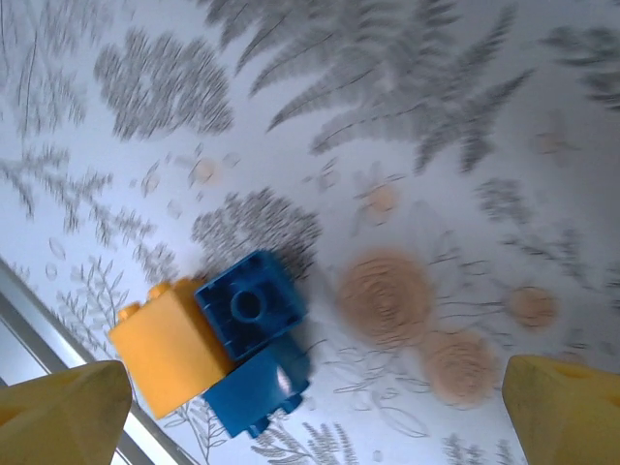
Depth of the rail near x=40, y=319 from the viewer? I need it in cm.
18.1 centimetres

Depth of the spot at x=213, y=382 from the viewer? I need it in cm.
13.7 centimetres

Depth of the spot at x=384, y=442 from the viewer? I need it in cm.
15.6 centimetres

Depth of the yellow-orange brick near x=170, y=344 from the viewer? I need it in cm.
14.1 centimetres

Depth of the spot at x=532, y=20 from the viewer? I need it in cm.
15.3 centimetres

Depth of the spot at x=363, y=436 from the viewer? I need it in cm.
15.8 centimetres

